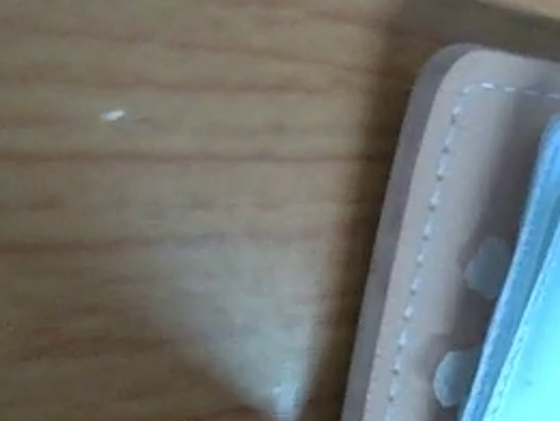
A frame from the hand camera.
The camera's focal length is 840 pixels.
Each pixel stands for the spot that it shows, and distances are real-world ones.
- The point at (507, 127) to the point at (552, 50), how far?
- 1.2 cm
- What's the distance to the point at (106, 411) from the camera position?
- 7.9 cm
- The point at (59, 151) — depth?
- 7.1 cm
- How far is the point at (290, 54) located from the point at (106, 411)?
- 3.7 cm
